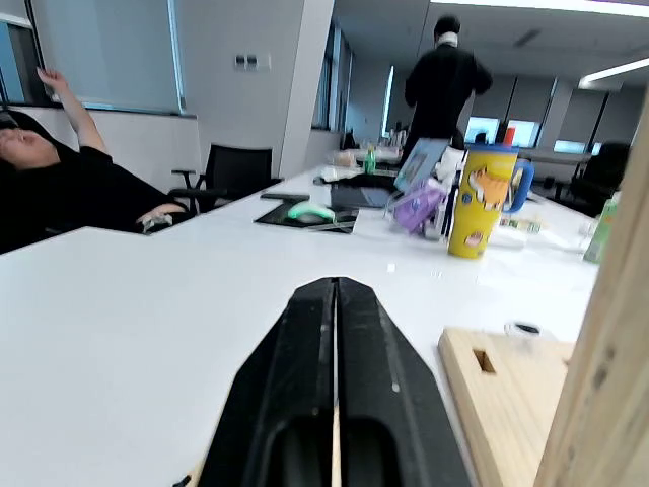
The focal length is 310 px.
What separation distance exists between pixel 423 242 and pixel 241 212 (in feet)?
1.516

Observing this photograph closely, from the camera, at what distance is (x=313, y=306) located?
0.073 m

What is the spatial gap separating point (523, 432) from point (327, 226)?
573 mm

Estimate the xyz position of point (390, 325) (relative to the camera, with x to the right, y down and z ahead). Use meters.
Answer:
(0.014, 0.013, 0.069)

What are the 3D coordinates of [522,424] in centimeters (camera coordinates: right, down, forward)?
(13.7, 11.4, 21.9)

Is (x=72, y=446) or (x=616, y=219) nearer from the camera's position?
(x=616, y=219)

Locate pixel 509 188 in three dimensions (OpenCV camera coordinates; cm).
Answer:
(35.8, -15.5, 61.7)

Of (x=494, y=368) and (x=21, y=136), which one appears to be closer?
(x=494, y=368)

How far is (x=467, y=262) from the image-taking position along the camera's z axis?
58.9 centimetres

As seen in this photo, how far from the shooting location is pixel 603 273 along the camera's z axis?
0.280ft

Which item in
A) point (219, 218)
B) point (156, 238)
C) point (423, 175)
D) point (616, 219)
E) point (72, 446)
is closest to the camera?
point (616, 219)

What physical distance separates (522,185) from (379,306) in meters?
0.652

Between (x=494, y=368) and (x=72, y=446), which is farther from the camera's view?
(x=494, y=368)

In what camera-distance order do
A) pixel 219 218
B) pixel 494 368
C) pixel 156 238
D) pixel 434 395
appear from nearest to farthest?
1. pixel 434 395
2. pixel 494 368
3. pixel 156 238
4. pixel 219 218

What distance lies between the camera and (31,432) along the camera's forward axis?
204 mm

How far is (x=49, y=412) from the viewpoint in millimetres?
220

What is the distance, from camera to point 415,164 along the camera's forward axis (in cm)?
109.2

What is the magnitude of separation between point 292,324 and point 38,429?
257mm

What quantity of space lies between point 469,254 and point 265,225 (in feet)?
1.449

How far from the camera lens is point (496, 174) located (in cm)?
54.1

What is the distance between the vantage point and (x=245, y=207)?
33.43 inches

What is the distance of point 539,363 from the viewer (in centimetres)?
28.3

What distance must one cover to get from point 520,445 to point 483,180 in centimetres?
46.5
